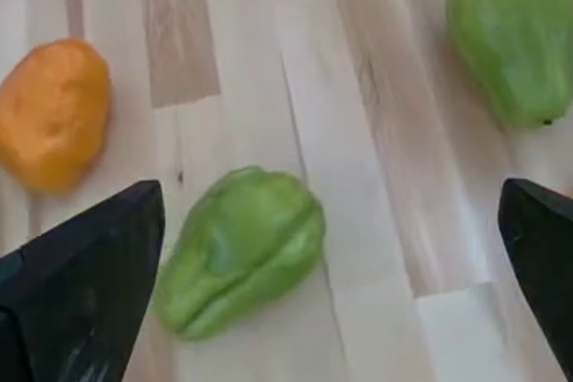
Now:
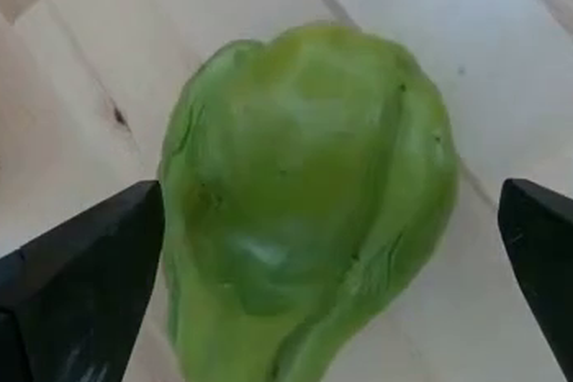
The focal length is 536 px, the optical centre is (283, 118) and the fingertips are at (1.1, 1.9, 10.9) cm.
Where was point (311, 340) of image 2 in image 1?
[225, 300]
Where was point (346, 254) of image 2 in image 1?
[257, 263]
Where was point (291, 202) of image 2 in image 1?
[246, 234]
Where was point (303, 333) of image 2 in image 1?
[224, 293]
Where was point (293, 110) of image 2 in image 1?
[264, 201]
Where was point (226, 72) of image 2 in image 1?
[244, 177]
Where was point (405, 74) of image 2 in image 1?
[312, 210]
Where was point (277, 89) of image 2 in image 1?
[262, 191]
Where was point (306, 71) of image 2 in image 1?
[276, 189]
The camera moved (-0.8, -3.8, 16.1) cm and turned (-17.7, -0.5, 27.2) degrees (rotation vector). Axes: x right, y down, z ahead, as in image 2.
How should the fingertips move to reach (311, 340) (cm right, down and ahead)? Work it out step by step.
Same point in image 1: (225, 300)
Lens distortion: small
Without the rotation = (225, 300) rotated by (17.7, 0.5, -27.2) degrees = (280, 138)
Parallax in y = 138 − 340 = -202 px
Pixels from centre = 138 − 118 = 20 px
Depth = (focal length × move down − pixels from centre × move ahead) ÷ parallax = (536 × (-3.8) − 20 × 16.1) ÷ (-202) = (-2036.8 − 322) ÷ (-202) = -2358.8 ÷ (-202) = 11.7 cm
Right of the camera = (x − centre x) × depth ÷ focal length = (311 − 283) × 11.7 ÷ 536 = 0.6 cm
Down from the camera = (y − centre y) × depth ÷ focal length = (340 − 118) × 11.7 ÷ 536 = 4.8 cm
From the fingertips = (right, down, depth) − fingertips = (0.6, 4.8, 11.7) − (1.1, 1.9, 10.9) = (-0.5, 2.9, 0.8) cm
Would the fingertips close on that exact spot? no
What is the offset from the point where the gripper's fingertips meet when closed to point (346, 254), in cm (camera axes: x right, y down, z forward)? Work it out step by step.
Same point in image 1: (257, 263)
Lens distortion: small
Without the rotation = (257, 263) rotated by (17.7, 0.5, -27.2) degrees = (291, 95)
Parallax in y = 95 − 254 = -159 px
Pixels from centre = 95 − 118 = -23 px
Depth = (focal length × move down − pixels from centre × move ahead) ÷ parallax = (536 × (-3.8) − (-23) × 16.1) ÷ (-159) = (-2036.8 − (-370.3)) ÷ (-159) = -1666.5 ÷ (-159) = 10.5 cm
Right of the camera = (x − centre x) × depth ÷ focal length = (346 − 283) × 10.5 ÷ 536 = 1.2 cm
Down from the camera = (y − centre y) × depth ÷ focal length = (254 − 118) × 10.5 ÷ 536 = 2.7 cm
From the fingertips = (right, down, depth) − fingertips = (1.2, 2.7, 10.5) − (1.1, 1.9, 10.9) = (0.1, 0.8, -0.4) cm
Would the fingertips close on that exact spot? yes
